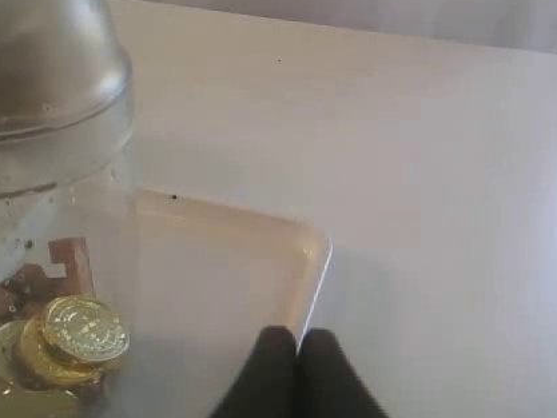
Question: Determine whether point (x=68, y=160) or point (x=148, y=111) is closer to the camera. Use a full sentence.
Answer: Of point (x=68, y=160) and point (x=148, y=111), the camera is closer to point (x=68, y=160).

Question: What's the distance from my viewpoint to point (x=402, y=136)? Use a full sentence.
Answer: From the lens, point (x=402, y=136) is about 52.3 cm away.

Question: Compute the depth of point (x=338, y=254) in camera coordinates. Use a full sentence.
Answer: Seen from the camera, point (x=338, y=254) lies at a depth of 39.4 cm.

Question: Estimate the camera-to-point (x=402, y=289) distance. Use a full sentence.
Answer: The estimated depth of point (x=402, y=289) from the camera is 37.1 cm.

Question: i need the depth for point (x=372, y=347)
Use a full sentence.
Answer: Point (x=372, y=347) lies at roughly 33.2 cm from the camera.

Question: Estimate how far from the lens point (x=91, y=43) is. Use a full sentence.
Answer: The z-distance from the camera to point (x=91, y=43) is 19.8 cm.

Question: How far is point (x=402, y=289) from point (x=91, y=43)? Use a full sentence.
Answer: The straight-line distance between point (x=402, y=289) and point (x=91, y=43) is 23.4 cm.

